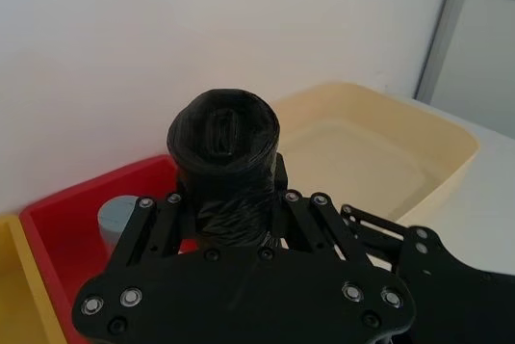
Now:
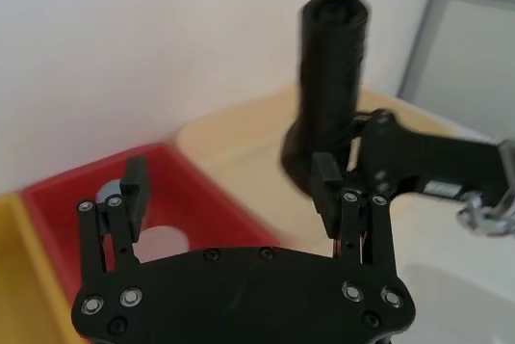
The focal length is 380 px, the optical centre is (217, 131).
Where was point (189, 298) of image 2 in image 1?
on the gripper
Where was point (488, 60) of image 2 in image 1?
[510, 56]
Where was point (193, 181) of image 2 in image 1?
hidden
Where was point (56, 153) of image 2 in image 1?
[53, 171]
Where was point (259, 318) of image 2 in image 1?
on the gripper
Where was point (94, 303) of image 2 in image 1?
on the gripper
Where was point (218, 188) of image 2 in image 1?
hidden
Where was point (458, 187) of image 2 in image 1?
moved
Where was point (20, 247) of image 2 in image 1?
[21, 266]
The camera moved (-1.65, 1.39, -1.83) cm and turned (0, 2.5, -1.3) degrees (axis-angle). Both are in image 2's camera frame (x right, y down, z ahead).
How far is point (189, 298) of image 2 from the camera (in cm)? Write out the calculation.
Match in image 1: it moves with the camera, so can't triangulate
Depth by eye ~ 10.3 cm
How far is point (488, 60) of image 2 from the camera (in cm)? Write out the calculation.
Match in image 1: (510, 56)
Lens distortion: small
With the camera's turn undone = (510, 56) rotated by (0, -2.5, 1.3) degrees = (486, 65)
Disparity in y = 65 - 60 = 5 px, too small to triangulate
Depth by eye ~ 73.2 cm
